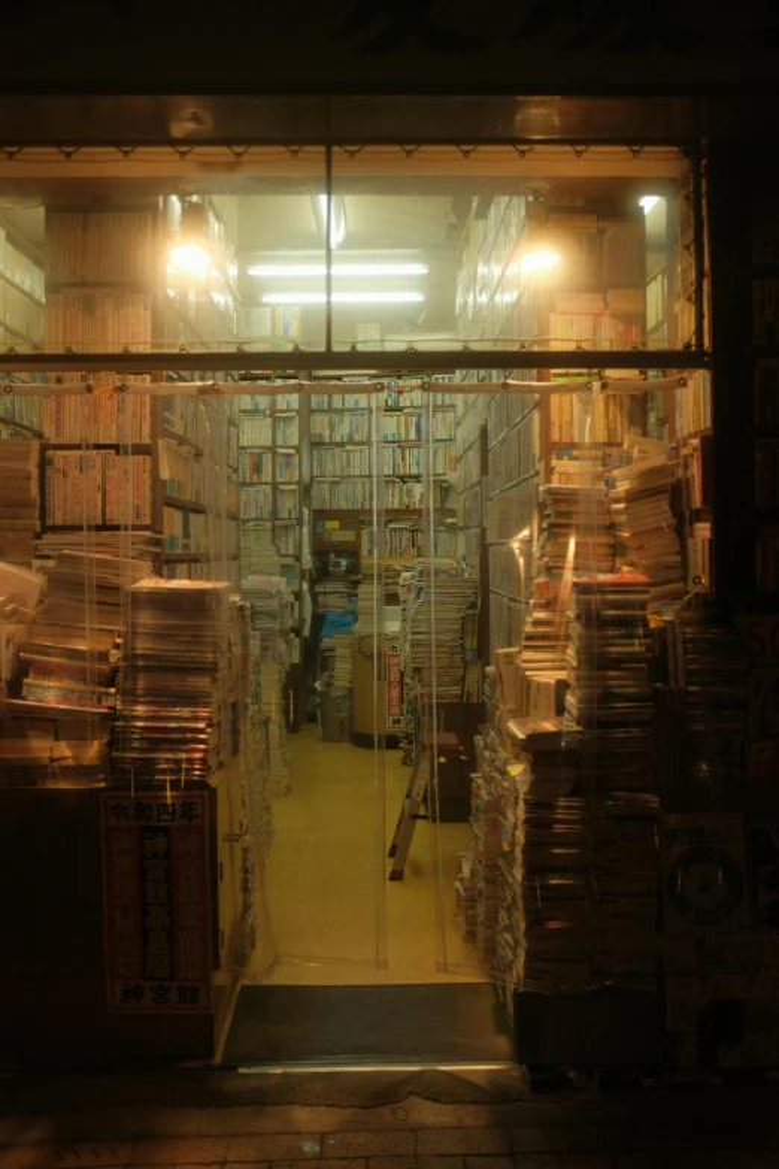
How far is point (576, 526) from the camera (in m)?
3.393
